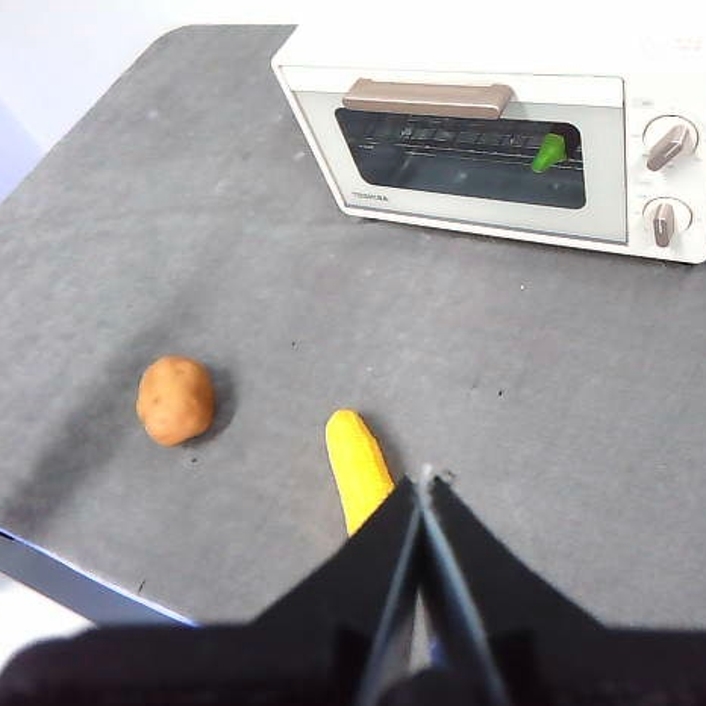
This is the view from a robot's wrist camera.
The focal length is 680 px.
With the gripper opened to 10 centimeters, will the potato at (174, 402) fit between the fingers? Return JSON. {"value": true}
